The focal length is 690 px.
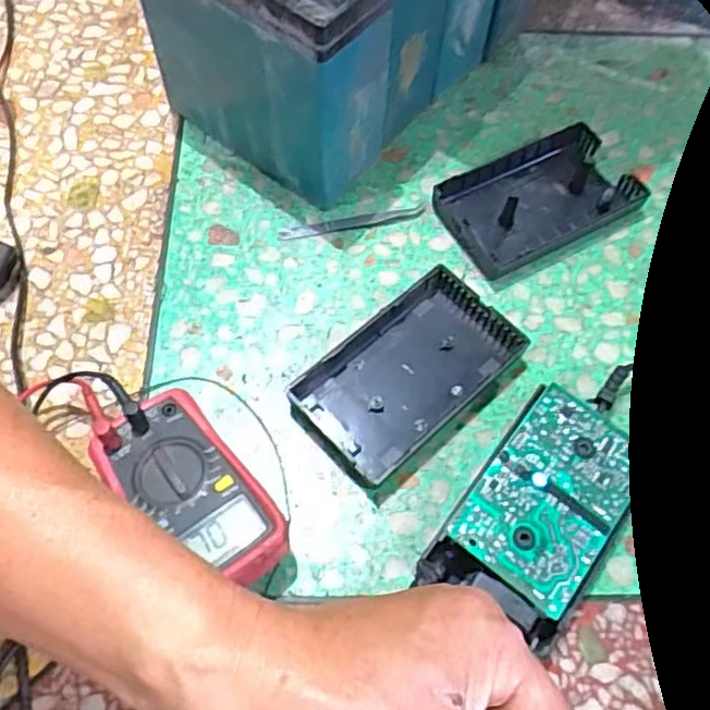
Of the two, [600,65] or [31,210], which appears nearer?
[31,210]

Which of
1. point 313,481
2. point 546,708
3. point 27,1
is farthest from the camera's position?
point 27,1

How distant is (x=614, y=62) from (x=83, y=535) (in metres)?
0.662

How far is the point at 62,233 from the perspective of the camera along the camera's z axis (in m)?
0.533

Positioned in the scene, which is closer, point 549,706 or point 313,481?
point 549,706

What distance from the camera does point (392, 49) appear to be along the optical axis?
0.497 metres

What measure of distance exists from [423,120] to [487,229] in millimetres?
124

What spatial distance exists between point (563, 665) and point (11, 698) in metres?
0.315

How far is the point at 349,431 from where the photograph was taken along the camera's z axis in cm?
46.5

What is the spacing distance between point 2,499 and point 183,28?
42.4 centimetres

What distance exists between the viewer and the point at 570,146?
586 mm

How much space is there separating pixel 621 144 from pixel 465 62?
155 mm

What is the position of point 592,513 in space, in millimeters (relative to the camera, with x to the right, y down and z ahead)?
(141, 94, 412)

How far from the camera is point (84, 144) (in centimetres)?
57.6

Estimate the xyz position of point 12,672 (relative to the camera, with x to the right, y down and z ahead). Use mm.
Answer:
(-194, 179, 393)

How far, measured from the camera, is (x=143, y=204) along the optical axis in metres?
0.547

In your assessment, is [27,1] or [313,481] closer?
[313,481]

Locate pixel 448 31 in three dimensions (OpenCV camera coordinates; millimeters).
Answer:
(75, -260, 558)

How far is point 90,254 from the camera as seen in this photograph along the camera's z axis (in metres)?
0.526

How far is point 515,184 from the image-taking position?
0.580 m

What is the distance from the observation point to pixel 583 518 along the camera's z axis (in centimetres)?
41.1

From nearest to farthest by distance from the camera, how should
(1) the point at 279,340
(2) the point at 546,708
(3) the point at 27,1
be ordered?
(2) the point at 546,708 < (1) the point at 279,340 < (3) the point at 27,1
